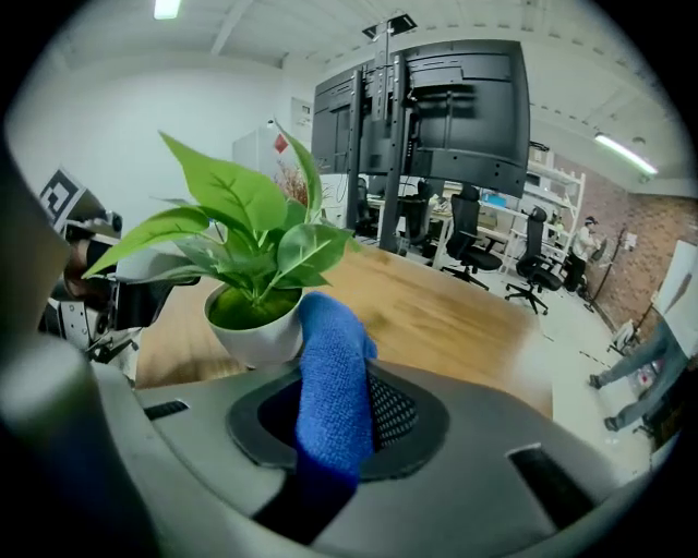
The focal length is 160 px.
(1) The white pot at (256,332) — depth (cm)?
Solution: about 12.5 cm
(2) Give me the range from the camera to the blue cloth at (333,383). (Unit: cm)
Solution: about 7.5 cm
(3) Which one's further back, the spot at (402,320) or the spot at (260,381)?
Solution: the spot at (402,320)
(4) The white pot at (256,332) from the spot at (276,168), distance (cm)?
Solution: about 177.6 cm
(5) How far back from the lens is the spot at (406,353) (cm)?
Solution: about 19.3 cm
